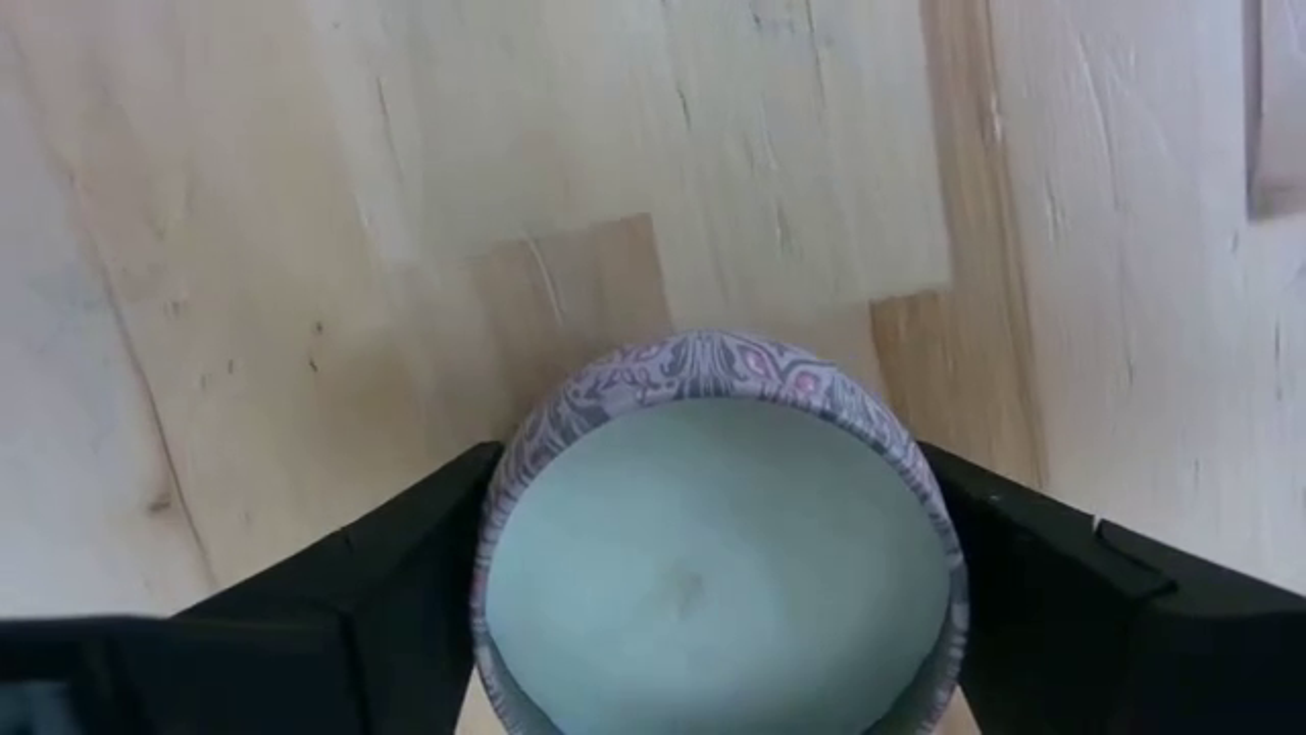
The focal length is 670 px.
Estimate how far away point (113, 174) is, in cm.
10.4
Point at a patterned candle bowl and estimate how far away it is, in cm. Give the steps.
Pixel: (715, 540)
Edges: (480, 533), (956, 533)
Span in pixels = 956 − 480 = 476 px
Physical span ≈ 5.7 cm
Distance from the camera = focal length × physical span ÷ span in pixels = 670 × 5.7 ÷ 476 = 8.0 cm
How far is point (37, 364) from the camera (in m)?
0.112
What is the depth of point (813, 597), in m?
0.086
